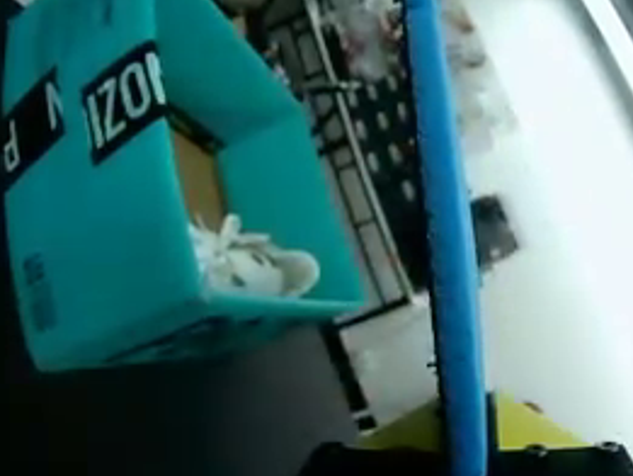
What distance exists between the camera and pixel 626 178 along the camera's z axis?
9.377 ft

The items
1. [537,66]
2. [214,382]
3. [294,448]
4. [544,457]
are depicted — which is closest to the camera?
[544,457]

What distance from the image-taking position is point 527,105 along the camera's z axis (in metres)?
3.106

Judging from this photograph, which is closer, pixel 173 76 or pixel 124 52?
pixel 124 52

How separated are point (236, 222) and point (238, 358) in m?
0.212

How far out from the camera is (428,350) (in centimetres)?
307.8

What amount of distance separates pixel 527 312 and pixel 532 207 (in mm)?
666

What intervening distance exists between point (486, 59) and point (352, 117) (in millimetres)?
1095

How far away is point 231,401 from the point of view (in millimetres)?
544

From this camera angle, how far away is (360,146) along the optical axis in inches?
112.99

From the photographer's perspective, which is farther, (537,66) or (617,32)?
(537,66)

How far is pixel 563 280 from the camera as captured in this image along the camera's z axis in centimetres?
289.5

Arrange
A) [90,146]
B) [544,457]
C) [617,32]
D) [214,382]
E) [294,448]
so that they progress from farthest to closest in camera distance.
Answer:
[617,32] → [294,448] → [214,382] → [90,146] → [544,457]

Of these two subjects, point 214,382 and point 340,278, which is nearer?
point 214,382

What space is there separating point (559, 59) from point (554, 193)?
98.3 centimetres

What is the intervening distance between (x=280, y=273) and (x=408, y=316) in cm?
272.8

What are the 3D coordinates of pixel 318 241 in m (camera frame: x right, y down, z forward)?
(0.003, 0.005, 0.673)

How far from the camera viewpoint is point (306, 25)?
11.795ft

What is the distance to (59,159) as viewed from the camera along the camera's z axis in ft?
1.010

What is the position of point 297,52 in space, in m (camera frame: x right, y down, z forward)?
(-0.192, -1.331, 3.590)

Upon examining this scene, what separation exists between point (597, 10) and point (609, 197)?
4.085ft

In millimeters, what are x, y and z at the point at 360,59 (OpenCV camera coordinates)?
(257, -1197, 3321)

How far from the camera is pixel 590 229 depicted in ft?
9.471
